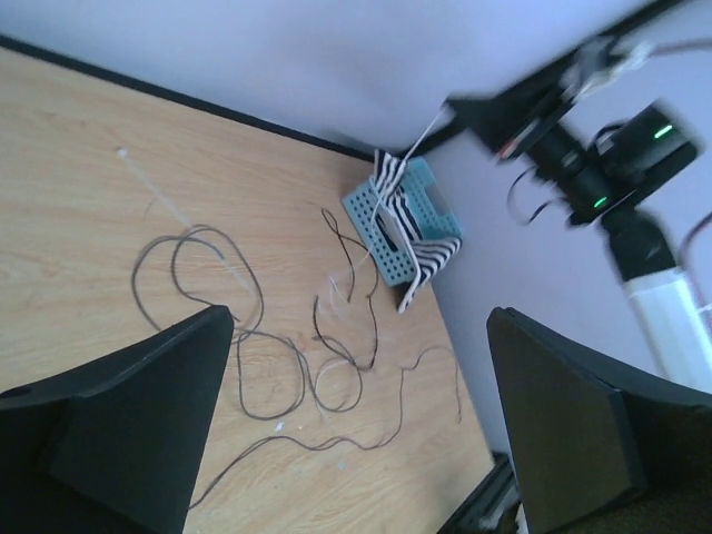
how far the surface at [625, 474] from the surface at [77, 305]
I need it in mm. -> Straight line: 456 mm.
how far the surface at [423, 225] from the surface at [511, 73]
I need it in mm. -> Straight line: 368 mm.
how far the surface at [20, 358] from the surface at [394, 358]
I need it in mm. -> Straight line: 548 mm.
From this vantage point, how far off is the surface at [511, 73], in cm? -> The depth is 87.4 cm.
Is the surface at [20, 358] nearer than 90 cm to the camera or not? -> Yes
